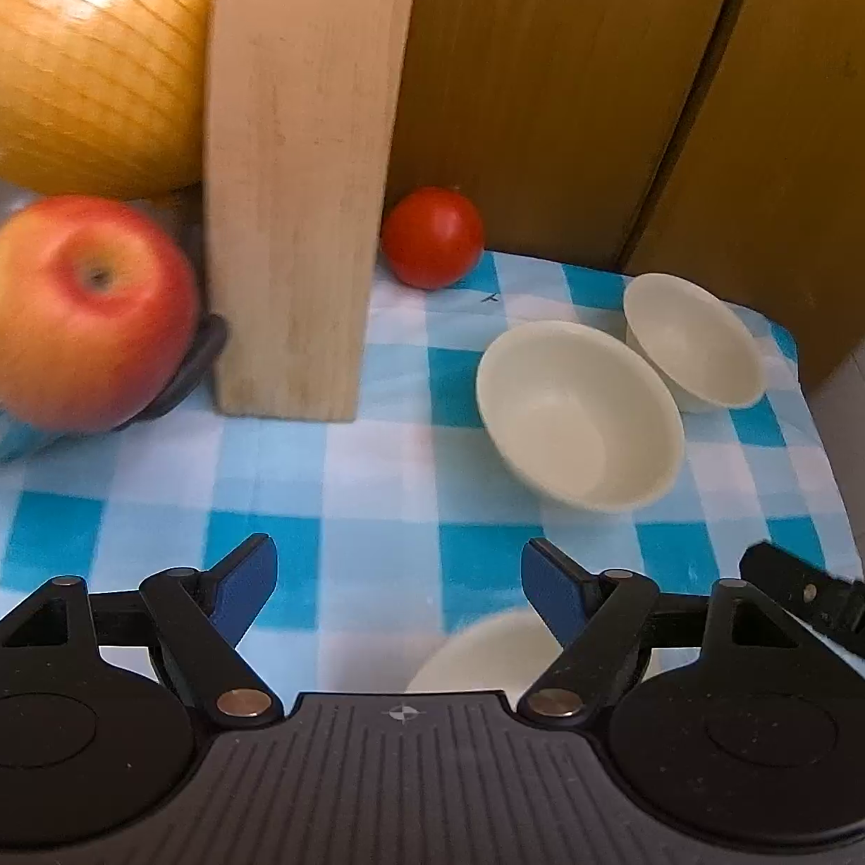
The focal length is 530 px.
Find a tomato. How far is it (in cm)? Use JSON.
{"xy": [433, 238], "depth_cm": 30.7}
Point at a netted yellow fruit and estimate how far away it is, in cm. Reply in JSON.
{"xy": [73, 62], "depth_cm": 12.8}
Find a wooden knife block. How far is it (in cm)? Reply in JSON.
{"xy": [299, 182], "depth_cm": 18.5}
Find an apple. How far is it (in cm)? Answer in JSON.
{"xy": [80, 309], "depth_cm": 12.4}
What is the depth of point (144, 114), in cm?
16.2
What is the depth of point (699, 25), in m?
0.22
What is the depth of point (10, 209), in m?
0.20
